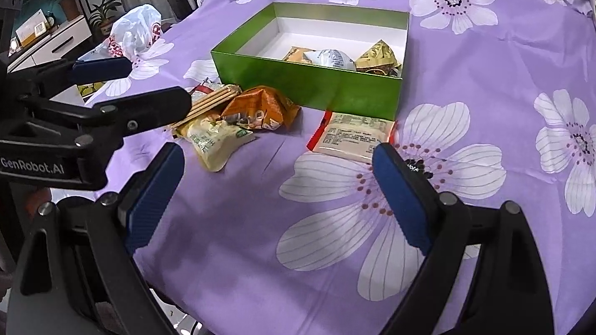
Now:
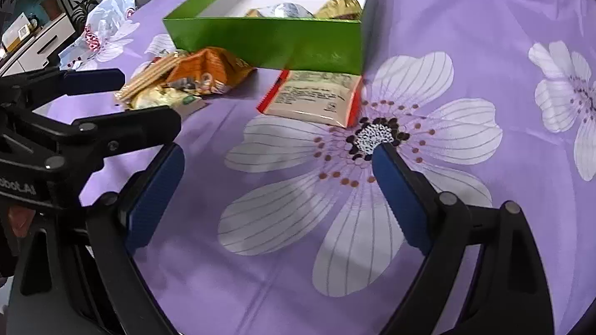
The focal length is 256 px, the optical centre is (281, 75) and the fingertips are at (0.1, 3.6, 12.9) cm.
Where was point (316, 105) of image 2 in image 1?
[359, 147]
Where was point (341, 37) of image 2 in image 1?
[380, 87]
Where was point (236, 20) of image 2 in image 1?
[286, 63]
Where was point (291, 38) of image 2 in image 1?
[334, 83]
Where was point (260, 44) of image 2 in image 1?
[304, 85]
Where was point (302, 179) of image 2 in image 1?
[348, 209]
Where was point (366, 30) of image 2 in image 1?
[403, 83]
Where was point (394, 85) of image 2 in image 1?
[421, 131]
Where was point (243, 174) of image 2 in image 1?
[297, 203]
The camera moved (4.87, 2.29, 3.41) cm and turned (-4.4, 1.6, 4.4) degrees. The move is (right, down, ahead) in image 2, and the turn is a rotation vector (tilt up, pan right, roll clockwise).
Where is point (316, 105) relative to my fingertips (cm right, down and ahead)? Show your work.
Same point in image 1: (359, 147)
Lens distortion: too large to triangulate
Estimated depth ≈ 22.7 cm
Right of the camera = (x - centre x) × depth / focal length = (316 - 281) × 22.7 / 256 = 3.1 cm
Down from the camera = (y - centre y) × depth / focal length = (105 - 75) × 22.7 / 256 = 2.7 cm
From the fingertips = (right, down, depth) - fingertips = (3.1, 2.7, 22.7) - (0.1, 3.6, 12.9) = (3.0, -0.9, 9.8) cm
Would closing now pinch that exact spot? no
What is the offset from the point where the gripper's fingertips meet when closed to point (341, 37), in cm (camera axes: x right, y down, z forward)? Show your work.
Same point in image 1: (380, 87)
Lens distortion: too large to triangulate
Estimated depth ≈ 23.7 cm
Right of the camera ≈ 5.7 cm
Down from the camera ≈ -3.6 cm
From the fingertips = (right, down, depth) - fingertips = (5.7, -3.6, 23.7) - (0.1, 3.6, 12.9) = (5.6, -7.2, 10.8) cm
Would closing now pinch that exact spot? no
